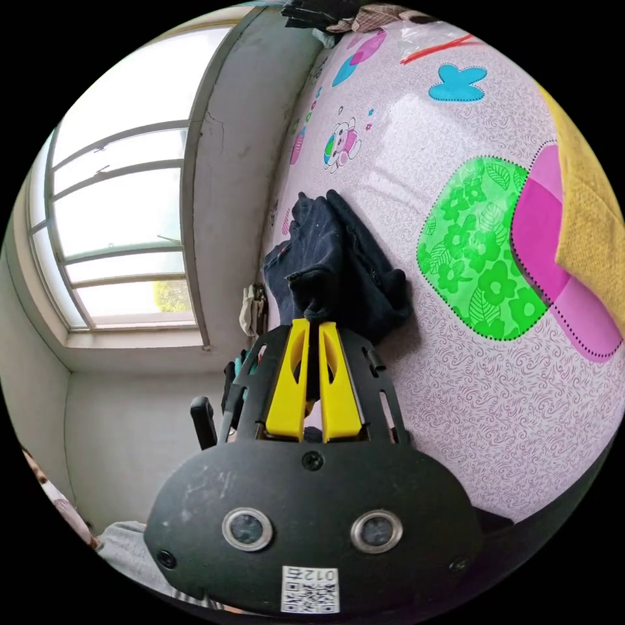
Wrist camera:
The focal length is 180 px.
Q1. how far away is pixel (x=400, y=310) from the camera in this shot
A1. 18.1 cm

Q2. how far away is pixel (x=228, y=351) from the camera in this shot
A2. 187.9 cm

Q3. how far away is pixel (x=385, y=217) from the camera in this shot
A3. 20.8 cm

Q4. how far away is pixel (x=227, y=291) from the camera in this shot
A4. 131.0 cm

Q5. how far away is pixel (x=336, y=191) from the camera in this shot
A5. 30.5 cm

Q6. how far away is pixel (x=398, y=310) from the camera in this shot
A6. 18.0 cm

